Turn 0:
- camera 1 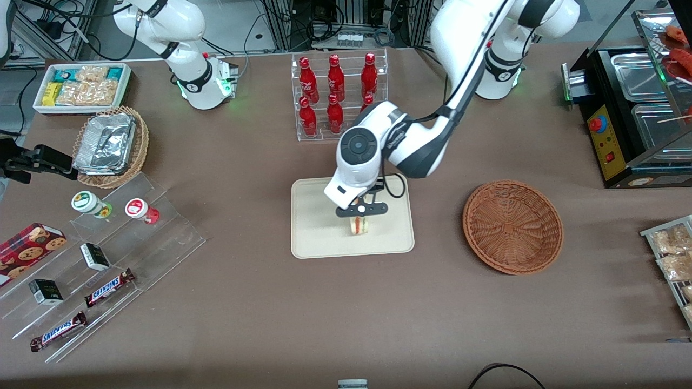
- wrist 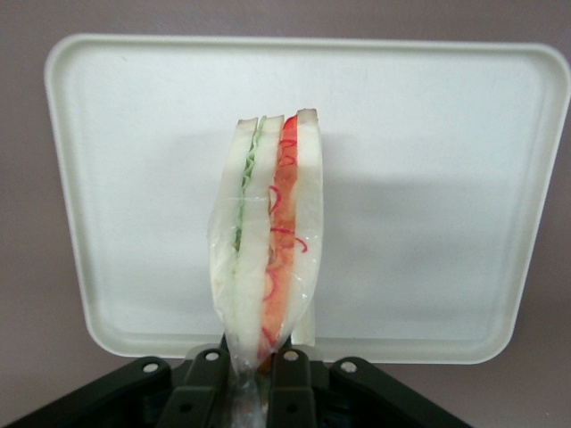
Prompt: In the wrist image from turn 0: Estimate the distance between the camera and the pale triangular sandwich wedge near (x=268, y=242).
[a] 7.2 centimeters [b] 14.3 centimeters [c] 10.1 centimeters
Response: [b] 14.3 centimeters

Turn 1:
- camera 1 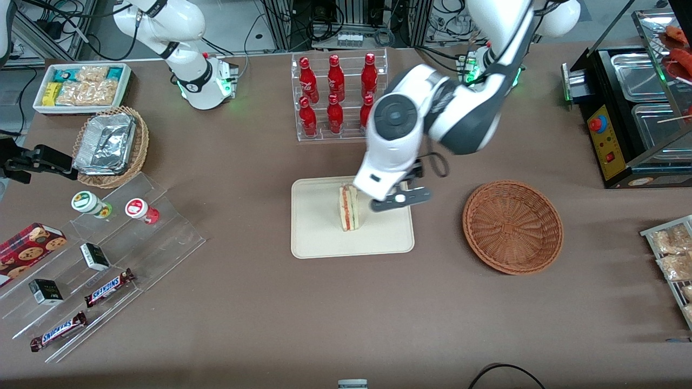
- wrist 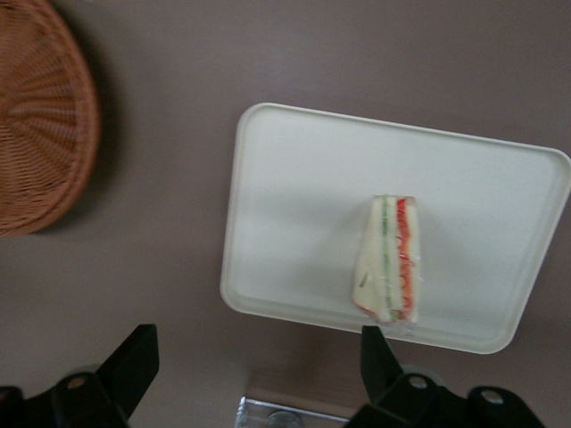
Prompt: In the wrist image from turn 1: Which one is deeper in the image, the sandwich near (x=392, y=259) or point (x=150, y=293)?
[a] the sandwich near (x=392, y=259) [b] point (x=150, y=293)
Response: [b] point (x=150, y=293)

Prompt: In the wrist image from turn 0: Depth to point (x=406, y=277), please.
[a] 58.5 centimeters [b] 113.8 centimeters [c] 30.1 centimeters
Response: [c] 30.1 centimeters

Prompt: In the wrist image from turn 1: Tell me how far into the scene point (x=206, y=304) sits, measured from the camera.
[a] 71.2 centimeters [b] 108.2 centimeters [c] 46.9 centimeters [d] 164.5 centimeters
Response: [c] 46.9 centimeters

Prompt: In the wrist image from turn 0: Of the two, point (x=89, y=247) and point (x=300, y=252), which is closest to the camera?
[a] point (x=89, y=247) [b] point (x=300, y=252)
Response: [b] point (x=300, y=252)

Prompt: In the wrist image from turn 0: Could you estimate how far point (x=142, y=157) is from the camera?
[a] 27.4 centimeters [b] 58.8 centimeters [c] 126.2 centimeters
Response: [a] 27.4 centimeters

